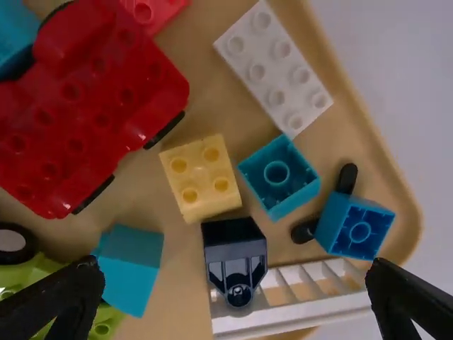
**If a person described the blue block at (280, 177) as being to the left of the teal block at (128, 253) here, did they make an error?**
yes

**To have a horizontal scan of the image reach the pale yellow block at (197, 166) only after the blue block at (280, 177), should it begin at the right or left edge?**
right

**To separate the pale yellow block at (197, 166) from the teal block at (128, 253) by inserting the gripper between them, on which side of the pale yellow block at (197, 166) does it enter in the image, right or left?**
left

